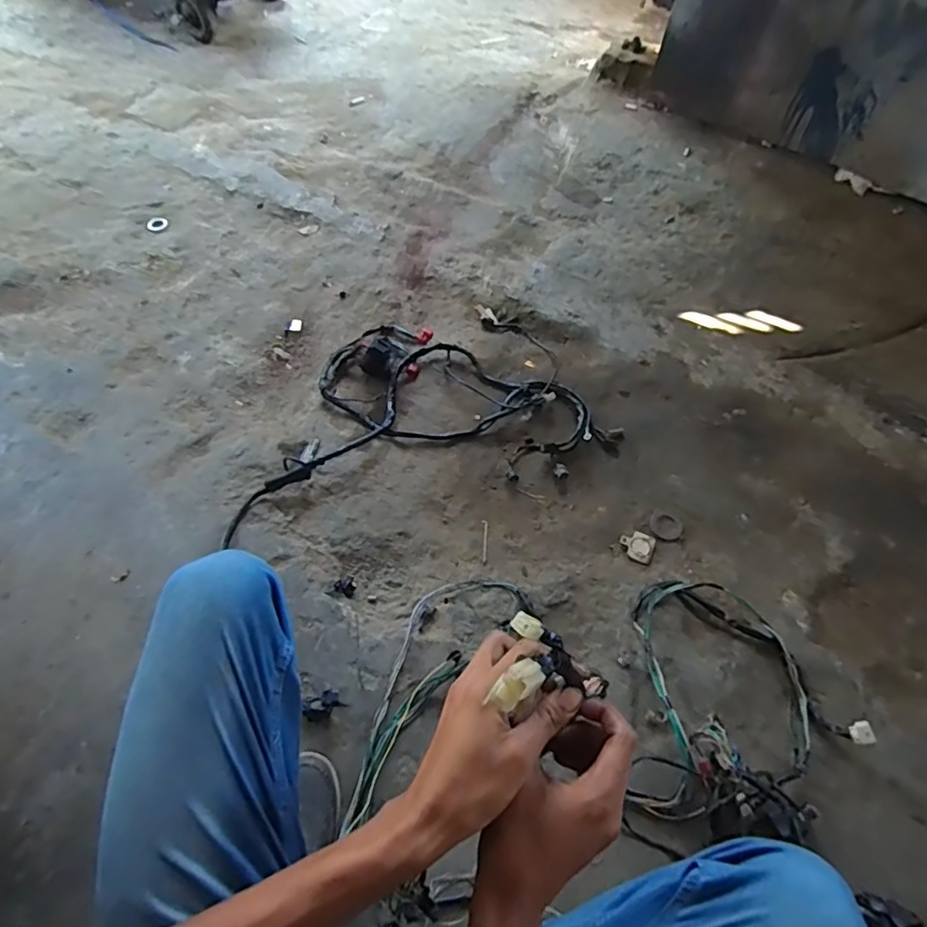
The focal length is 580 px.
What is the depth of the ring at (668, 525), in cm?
97.8
